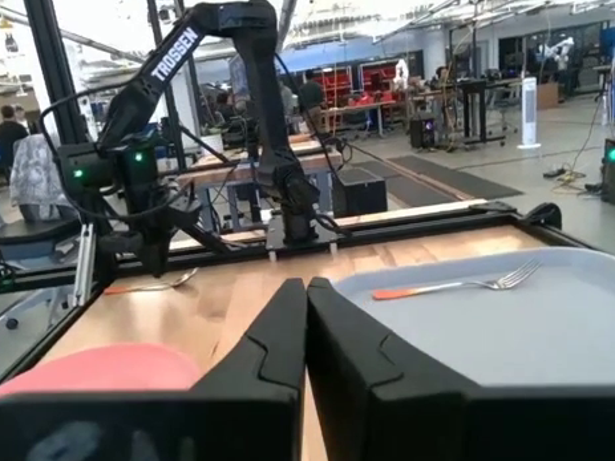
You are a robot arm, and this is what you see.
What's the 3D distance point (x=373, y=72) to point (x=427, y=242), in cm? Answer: Just about 499.9 centimetres.
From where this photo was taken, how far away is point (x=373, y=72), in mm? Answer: Roughly 5315 millimetres from the viewpoint.
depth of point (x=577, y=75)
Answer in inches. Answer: The camera is 214.4 inches from point (x=577, y=75).
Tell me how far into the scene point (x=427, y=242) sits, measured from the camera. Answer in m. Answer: Point (x=427, y=242) sits about 0.755 metres away.
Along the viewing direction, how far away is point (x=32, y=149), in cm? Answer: Around 236.7 centimetres.
